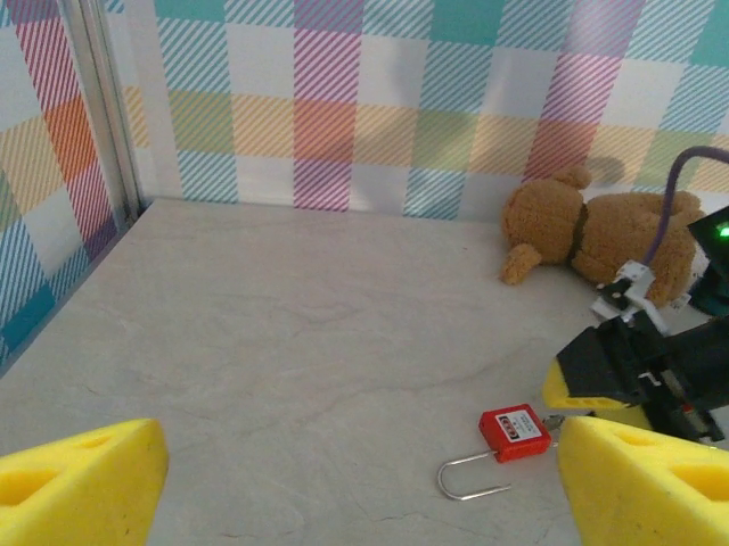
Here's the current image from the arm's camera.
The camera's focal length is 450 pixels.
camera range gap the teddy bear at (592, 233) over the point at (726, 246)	0.259 meters
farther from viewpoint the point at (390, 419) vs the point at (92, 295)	The point at (92, 295)
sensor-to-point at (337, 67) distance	0.596 meters
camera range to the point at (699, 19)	0.566 meters
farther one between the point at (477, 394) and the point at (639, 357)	The point at (477, 394)
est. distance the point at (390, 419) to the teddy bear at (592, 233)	0.357 meters
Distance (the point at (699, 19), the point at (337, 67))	0.466 meters
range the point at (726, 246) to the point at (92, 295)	0.582 meters
